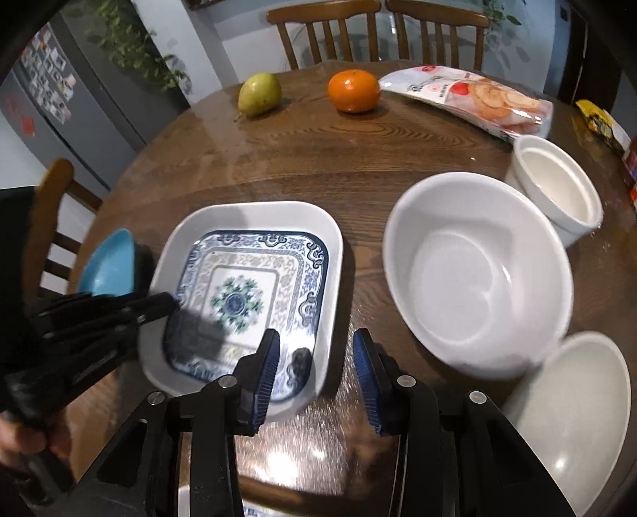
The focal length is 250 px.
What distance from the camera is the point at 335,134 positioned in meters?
0.230

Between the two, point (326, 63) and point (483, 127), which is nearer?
point (483, 127)

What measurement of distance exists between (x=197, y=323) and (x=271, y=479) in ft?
0.404

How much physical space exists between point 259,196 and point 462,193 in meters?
0.165

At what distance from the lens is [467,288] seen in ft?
0.452

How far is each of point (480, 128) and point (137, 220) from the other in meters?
0.435

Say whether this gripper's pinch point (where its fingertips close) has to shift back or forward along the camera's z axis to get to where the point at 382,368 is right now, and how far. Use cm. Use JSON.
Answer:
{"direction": "back", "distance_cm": 4.2}

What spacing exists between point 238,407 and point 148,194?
320mm

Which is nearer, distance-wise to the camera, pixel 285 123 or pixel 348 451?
pixel 348 451

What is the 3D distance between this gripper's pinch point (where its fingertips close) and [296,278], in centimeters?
5.0

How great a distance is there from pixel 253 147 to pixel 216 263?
15.2cm

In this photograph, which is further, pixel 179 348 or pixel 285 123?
pixel 285 123

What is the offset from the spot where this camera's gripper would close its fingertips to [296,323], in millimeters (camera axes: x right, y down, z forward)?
(-13, -5, 23)

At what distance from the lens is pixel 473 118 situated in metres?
0.185

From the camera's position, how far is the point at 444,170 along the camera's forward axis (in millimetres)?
185

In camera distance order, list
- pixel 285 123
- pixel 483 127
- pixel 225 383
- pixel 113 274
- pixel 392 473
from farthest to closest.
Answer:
1. pixel 285 123
2. pixel 113 274
3. pixel 483 127
4. pixel 392 473
5. pixel 225 383

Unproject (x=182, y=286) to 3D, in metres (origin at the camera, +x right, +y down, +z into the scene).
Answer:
(-0.110, 0.012, 0.180)

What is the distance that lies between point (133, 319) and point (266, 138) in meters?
0.233

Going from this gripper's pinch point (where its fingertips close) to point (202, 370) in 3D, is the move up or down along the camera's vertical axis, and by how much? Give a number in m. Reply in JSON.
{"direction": "down", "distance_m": 0.032}

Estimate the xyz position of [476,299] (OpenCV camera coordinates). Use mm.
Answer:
(103, 17, 134)

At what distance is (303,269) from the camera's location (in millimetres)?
166

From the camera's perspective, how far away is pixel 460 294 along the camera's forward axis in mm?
137

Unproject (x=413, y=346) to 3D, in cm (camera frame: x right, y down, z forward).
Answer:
(5.9, 4.5, 13.5)

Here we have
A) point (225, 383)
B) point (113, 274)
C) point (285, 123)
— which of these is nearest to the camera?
point (225, 383)

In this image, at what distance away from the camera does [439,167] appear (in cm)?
18.7

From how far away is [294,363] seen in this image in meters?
0.142

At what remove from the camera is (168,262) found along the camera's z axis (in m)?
0.176
